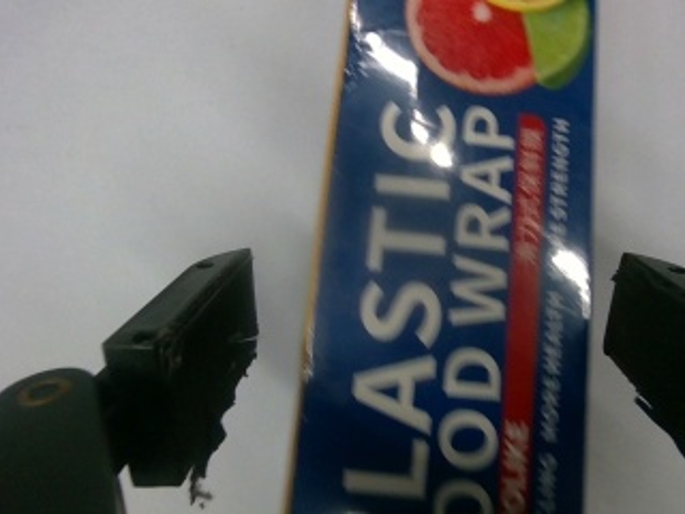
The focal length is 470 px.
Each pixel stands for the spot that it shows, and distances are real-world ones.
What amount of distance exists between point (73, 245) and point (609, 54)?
17.7 cm

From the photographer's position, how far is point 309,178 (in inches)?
5.63

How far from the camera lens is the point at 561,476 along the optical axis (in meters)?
0.077

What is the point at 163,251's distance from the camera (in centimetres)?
14.3

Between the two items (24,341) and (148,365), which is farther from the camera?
(24,341)

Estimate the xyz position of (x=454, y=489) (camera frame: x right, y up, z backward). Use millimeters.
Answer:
(19, -40, -78)

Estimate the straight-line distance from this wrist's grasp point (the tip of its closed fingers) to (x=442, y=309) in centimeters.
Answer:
2.9

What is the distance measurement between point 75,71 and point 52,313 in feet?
0.246

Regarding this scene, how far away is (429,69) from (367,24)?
0.60 inches

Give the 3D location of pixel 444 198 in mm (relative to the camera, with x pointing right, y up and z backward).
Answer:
(19, 11, -85)

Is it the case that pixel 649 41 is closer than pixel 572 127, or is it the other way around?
pixel 572 127

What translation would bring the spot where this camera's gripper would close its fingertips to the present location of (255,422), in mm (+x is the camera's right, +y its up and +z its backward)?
(-43, -41, -23)

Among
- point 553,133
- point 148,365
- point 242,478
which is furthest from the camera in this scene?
point 242,478

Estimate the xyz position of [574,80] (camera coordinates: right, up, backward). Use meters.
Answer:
(0.046, 0.035, -0.087)

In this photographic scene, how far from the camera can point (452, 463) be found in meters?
0.078

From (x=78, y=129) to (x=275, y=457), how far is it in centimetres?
11.5

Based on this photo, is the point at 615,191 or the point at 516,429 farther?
the point at 615,191

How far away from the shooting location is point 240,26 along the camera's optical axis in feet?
0.496

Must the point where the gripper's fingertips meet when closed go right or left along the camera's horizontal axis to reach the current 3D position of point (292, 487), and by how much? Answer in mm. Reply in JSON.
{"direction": "left", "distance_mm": 28}

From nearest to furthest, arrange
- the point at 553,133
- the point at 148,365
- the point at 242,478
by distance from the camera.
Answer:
the point at 148,365 → the point at 553,133 → the point at 242,478

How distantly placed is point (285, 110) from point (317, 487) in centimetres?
10.9

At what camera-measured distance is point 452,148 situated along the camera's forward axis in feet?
0.283

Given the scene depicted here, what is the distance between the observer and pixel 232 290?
0.087 metres

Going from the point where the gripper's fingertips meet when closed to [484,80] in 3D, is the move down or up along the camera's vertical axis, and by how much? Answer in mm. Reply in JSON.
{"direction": "up", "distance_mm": 41}

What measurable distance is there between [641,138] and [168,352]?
0.485ft

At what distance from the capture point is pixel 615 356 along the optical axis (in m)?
0.087

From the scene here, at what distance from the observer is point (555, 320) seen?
0.081 meters
